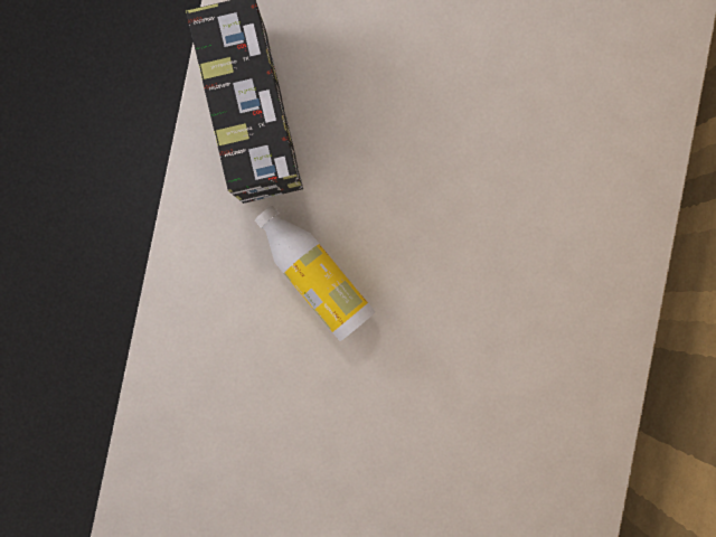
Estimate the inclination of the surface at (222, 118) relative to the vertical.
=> 90°
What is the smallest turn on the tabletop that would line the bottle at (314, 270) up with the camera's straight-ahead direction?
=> 40°
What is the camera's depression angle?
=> 88°
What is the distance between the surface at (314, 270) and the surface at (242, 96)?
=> 23 cm
